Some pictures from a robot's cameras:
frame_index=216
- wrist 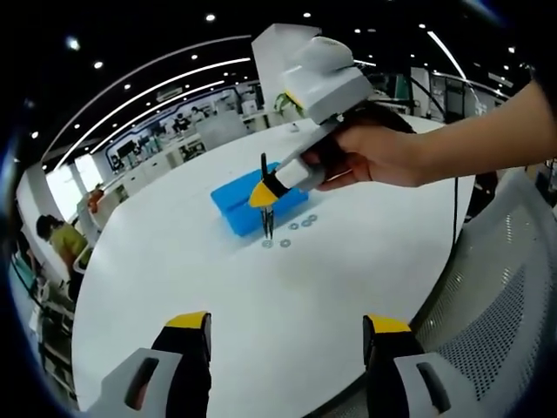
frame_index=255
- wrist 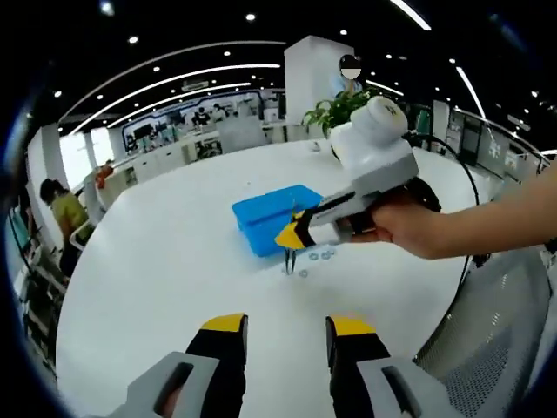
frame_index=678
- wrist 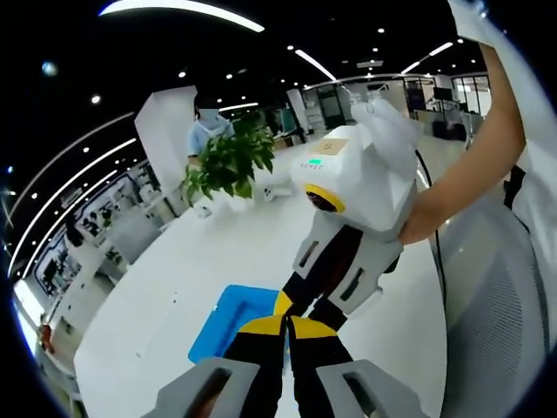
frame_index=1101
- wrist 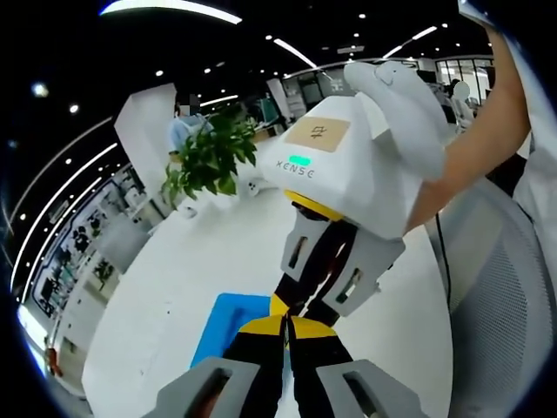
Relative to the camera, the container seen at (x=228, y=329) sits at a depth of 28.5 centimetres.
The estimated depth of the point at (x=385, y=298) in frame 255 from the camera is 22.4 centimetres.
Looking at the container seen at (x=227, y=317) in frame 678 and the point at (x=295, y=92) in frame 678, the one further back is the point at (x=295, y=92) in frame 678.
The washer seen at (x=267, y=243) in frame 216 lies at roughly 28.4 centimetres from the camera.
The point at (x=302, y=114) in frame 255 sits 285.5 centimetres from the camera.
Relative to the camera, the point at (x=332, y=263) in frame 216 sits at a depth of 23.3 centimetres.
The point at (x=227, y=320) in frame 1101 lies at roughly 29.4 centimetres from the camera.
